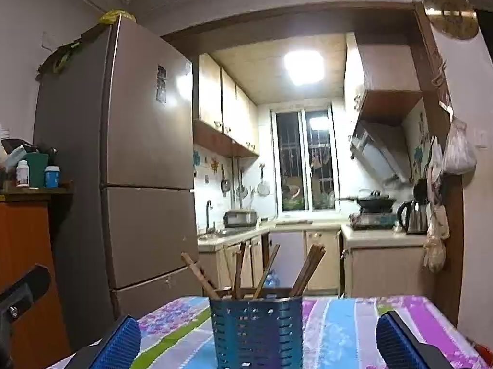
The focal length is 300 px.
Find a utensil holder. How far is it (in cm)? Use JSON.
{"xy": [259, 335], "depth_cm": 42.6}
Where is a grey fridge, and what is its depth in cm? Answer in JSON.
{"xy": [115, 113], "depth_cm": 88.7}
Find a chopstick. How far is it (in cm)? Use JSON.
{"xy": [211, 292], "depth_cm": 45.7}
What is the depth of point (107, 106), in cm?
86.2
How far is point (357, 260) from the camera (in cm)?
158.9
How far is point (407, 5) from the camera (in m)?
1.124
